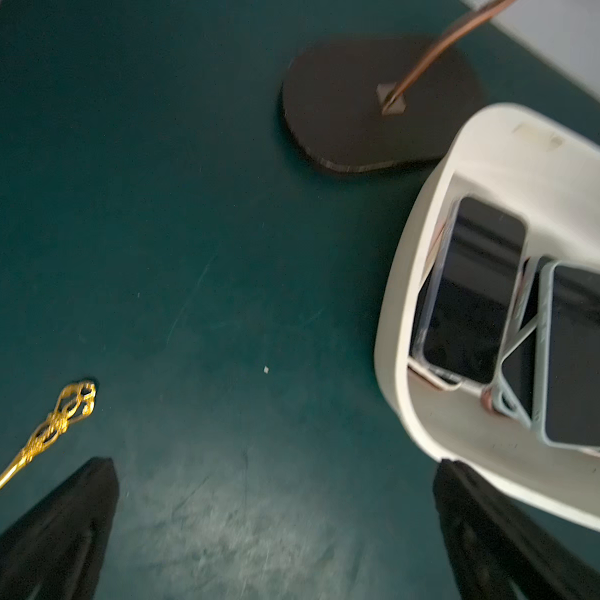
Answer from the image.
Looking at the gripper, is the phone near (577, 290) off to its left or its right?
right
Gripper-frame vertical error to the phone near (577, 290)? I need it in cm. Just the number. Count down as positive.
5.8
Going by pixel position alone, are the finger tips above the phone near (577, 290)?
no
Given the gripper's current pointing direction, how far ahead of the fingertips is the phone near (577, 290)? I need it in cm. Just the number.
22.4
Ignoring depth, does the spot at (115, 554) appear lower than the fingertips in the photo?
yes
